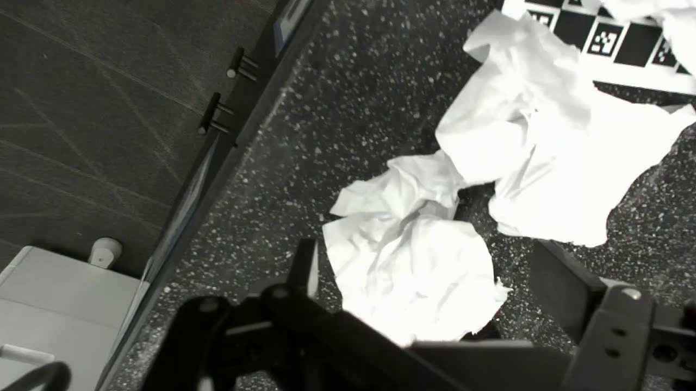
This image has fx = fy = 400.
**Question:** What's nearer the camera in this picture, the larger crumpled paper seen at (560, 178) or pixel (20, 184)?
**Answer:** the larger crumpled paper seen at (560, 178)

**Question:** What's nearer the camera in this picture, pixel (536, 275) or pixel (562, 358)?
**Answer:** pixel (562, 358)

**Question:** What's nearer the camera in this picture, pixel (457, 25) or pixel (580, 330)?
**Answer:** pixel (580, 330)

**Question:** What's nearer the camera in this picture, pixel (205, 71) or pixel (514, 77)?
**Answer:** pixel (514, 77)

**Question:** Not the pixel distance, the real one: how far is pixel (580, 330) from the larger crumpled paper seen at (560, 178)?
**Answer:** approximately 8 cm

